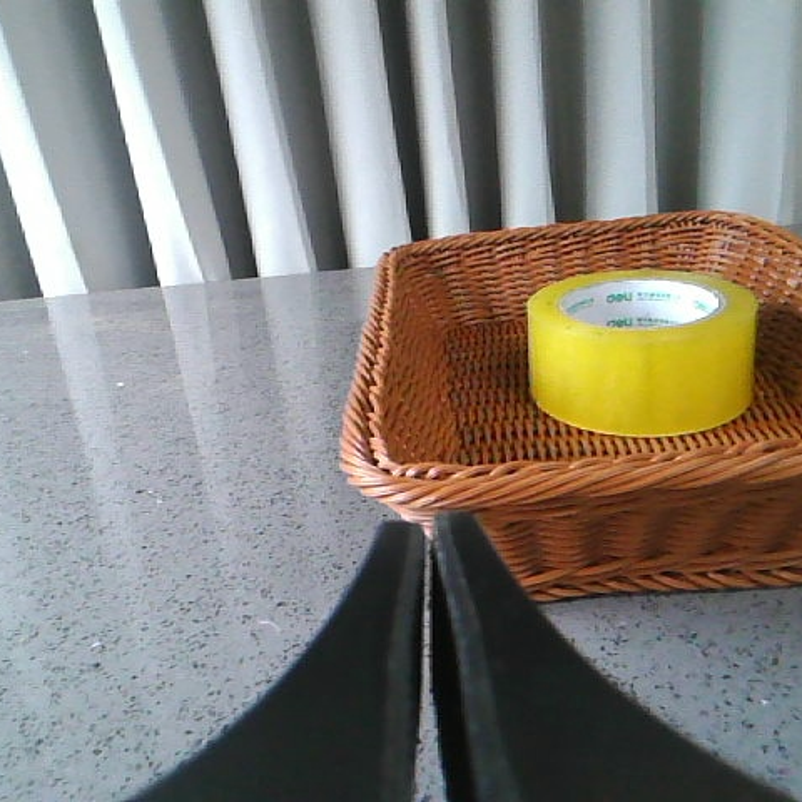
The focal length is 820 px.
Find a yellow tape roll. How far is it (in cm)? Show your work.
Position in the image: (637, 351)
Opposite edges: (528, 353), (752, 353)
Apparent span = 752 − 528 = 224 px
Actual span ≈ 10.6 cm
Distance from the camera = focal length × actual span / apparent span = 820 × 10.6 / 224 = 38.8 cm
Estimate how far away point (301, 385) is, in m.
0.514
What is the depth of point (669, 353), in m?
0.369
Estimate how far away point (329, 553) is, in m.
0.341
